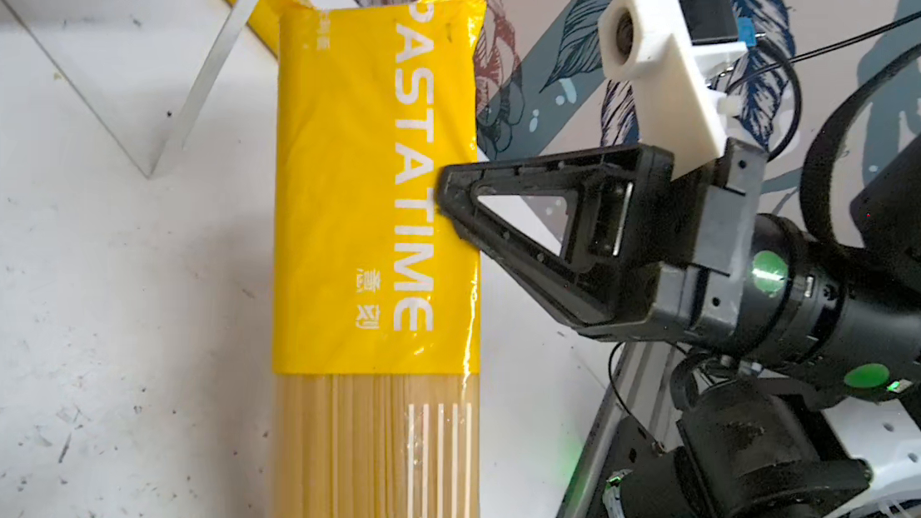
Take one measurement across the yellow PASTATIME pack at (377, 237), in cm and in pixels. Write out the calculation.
Actual span ≈ 13.6 cm
Opposite edges: (375, 373), (381, 8)
Span in the image = √((381 - 375)² + (373 - 8)²) = 365 px
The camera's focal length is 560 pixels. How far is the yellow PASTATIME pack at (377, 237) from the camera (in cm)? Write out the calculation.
Distance = focal length · actual span / span in the image = 560 · 13.6 / 365 = 20.9 cm
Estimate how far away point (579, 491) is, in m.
0.41
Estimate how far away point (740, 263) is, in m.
0.19
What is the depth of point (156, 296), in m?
0.29
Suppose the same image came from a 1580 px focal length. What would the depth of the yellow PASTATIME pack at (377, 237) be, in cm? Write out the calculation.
Distance = focal length · actual span / span in the image = 1580 · 13.6 / 365 = 58.9 cm
